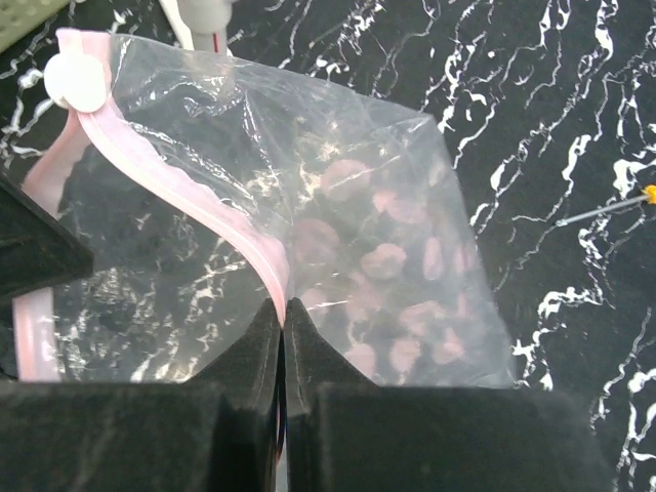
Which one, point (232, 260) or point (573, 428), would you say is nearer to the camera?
point (573, 428)

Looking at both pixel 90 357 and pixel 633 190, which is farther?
pixel 633 190

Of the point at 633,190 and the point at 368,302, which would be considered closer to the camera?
the point at 368,302

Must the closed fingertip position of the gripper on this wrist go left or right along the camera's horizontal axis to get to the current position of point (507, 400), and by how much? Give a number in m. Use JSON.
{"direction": "right", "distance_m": 0.029}

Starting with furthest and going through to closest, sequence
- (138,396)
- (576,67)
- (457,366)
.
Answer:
1. (576,67)
2. (457,366)
3. (138,396)

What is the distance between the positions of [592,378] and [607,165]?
0.662ft

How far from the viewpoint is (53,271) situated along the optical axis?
0.18 metres

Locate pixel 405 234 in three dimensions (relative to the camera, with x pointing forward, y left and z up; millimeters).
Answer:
(405, -68, 10)

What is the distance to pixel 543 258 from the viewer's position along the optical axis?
1.399 ft

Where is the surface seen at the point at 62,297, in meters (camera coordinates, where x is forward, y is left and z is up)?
(0.346, 0.219, -0.043)

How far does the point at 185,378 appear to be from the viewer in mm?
356

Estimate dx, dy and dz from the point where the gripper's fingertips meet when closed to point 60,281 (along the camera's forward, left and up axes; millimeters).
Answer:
(32, 99, 5)

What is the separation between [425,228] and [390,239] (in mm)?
36

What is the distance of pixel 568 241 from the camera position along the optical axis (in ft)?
1.42

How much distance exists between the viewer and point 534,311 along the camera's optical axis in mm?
418

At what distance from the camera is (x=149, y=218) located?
36.6cm

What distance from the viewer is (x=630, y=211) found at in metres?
0.45

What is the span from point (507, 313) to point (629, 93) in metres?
0.26

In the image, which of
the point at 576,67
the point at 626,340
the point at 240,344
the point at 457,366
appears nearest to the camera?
the point at 240,344

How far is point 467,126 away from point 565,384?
25.1cm

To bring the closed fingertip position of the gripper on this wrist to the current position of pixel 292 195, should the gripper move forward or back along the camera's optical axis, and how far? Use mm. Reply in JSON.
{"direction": "forward", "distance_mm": 245}

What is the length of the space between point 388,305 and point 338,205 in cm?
9.8

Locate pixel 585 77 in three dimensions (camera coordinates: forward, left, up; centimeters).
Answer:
(45.9, -25.2, 16.6)

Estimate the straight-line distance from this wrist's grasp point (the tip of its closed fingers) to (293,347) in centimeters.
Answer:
4.8

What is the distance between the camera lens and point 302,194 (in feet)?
1.29

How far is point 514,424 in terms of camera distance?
34 millimetres

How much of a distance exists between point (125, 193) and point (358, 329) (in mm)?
231
